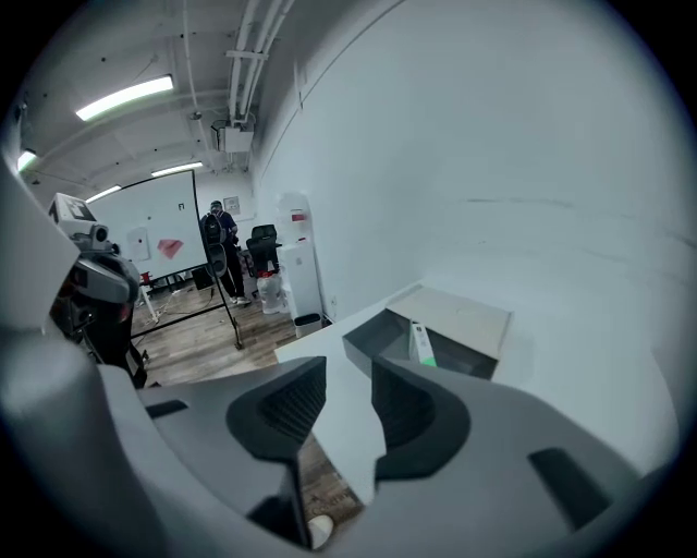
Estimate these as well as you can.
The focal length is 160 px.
Need depth of the point at (x=472, y=221) from the camera. [m] Use a full sentence.
Answer:
From the viewpoint of this photo, the point at (x=472, y=221) is 0.428 m away.
please estimate depth for the point at (x=355, y=156)
[m] Use a full sentence.
Answer:
Along the camera's viewing axis, the point at (x=355, y=156) is 0.740 m out.
need distance the point at (x=239, y=167) to the container located at (x=437, y=347)
[m] Use a full sentence.
Answer:
Between the point at (x=239, y=167) and the container located at (x=437, y=347), the distance is 5.034 m.
Give me the depth of the container located at (x=437, y=347). [m] Use a full sentence.
Answer:
The scene depth at the container located at (x=437, y=347) is 0.260 m.
